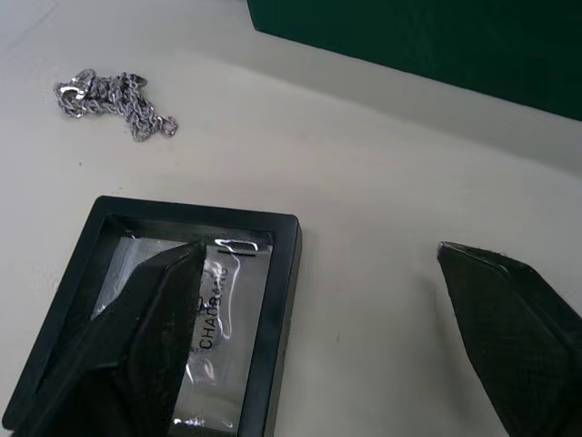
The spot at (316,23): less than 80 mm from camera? No
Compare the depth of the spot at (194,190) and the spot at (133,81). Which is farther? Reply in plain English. Between the spot at (194,190) and the spot at (133,81), the more distant from the lens is the spot at (133,81).
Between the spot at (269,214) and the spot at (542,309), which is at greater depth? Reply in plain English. Ranking the spot at (269,214) and the spot at (542,309) by depth, the farther comes out as the spot at (269,214).
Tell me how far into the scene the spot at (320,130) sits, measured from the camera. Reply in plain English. From the lens, the spot at (320,130) is about 144 mm away.
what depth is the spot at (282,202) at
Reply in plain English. The depth of the spot at (282,202) is 131 mm.
